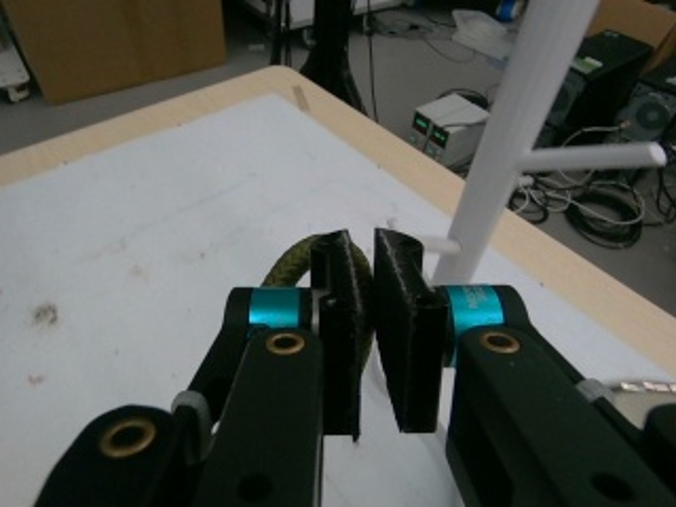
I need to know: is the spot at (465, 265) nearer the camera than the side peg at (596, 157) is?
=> nope
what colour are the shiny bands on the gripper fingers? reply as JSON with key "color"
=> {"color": "teal"}
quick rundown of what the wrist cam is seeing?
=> Two dark gripper jaws are close together over a table with a white sheet on it, with a loop of cord-like material at the jaws. A white upright with side pegs stands on the right. The floor behind is cluttered with cables, electronics and a cardboard box.
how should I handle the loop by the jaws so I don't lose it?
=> Keep a firm grip on the cord and move slowly so the loop doesn't slip or snag.
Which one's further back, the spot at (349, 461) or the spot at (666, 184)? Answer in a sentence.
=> From the camera's viewpoint, the farther of the spot at (349, 461) and the spot at (666, 184) is the spot at (666, 184).
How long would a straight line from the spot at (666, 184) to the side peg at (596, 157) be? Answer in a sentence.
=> The direct distance between the spot at (666, 184) and the side peg at (596, 157) works out to 172.4 centimeters.
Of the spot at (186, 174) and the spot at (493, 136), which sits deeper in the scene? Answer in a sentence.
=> Of the pair the spot at (186, 174) and the spot at (493, 136), the one farther out is the spot at (186, 174).
